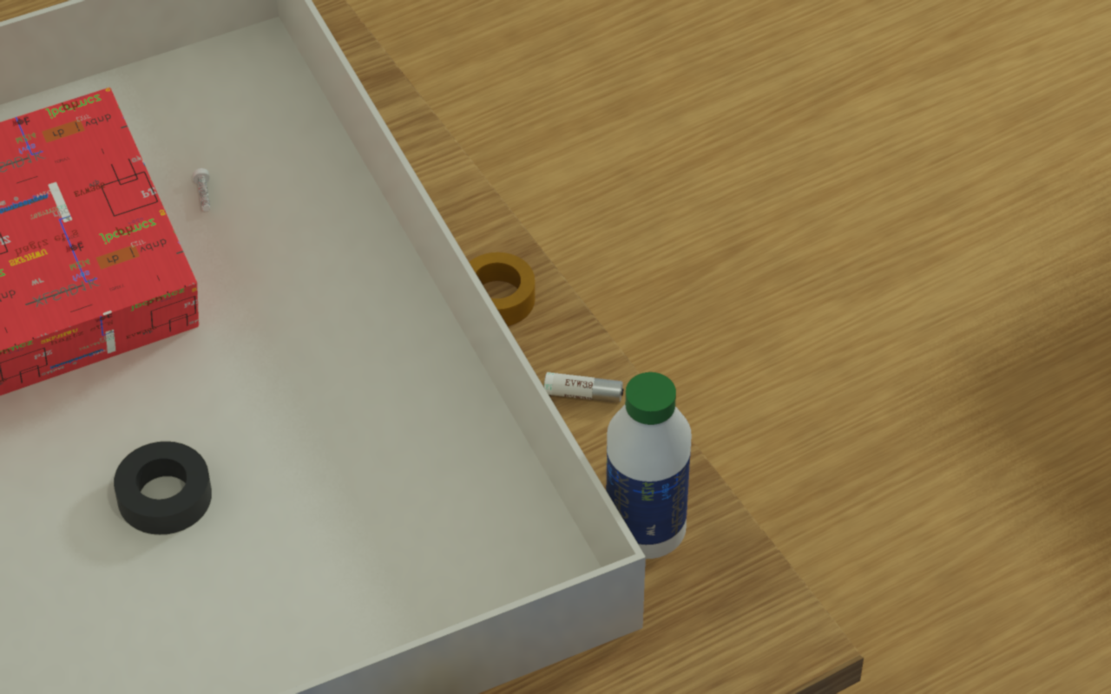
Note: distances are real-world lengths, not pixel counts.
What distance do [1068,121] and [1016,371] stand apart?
1.199 feet

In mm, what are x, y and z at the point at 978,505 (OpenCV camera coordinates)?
(411, 154, 2631)

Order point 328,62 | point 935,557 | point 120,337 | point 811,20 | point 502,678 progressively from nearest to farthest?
1. point 502,678
2. point 120,337
3. point 328,62
4. point 935,557
5. point 811,20

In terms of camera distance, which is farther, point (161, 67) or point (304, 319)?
point (161, 67)

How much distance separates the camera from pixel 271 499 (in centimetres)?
171.5

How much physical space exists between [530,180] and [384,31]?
285mm

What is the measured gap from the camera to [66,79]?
1.949 metres

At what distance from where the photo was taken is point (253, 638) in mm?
1647

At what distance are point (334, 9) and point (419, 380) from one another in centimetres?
36.3

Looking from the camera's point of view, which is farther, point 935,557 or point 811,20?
point 811,20

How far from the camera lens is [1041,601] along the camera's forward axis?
2.559 metres

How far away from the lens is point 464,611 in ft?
5.445

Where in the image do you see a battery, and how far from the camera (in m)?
[583, 387], 1.759 m

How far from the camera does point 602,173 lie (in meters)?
2.915

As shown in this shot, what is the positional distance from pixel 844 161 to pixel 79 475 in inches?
54.17

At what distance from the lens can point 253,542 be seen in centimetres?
169.3

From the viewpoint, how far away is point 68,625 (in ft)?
5.426

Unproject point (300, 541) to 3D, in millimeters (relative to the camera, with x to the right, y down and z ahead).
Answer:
(-159, 122, 1693)
